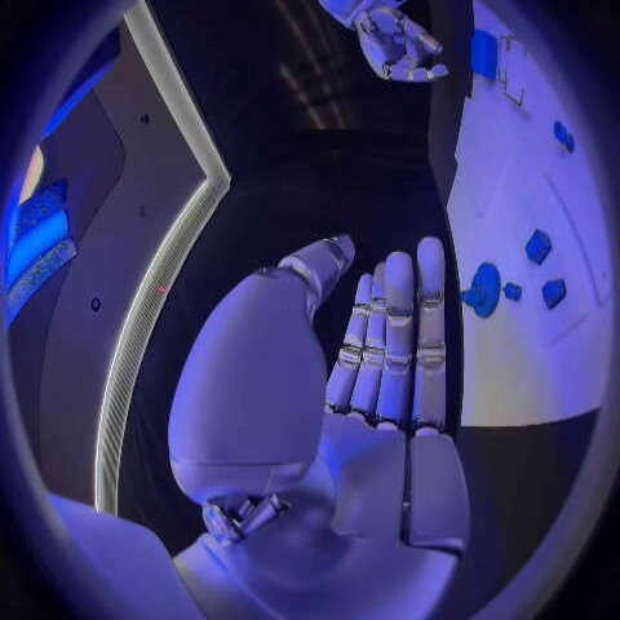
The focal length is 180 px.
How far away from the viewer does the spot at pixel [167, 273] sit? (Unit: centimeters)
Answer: 107.1 cm.
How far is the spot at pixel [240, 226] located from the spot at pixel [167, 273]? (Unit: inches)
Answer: 27.6 in.
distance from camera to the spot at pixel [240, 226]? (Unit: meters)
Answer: 1.030 m.
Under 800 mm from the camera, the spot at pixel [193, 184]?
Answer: No.
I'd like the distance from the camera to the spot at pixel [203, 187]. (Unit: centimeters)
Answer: 124.1 cm.
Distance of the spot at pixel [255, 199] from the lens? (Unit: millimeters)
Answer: 1085 mm.
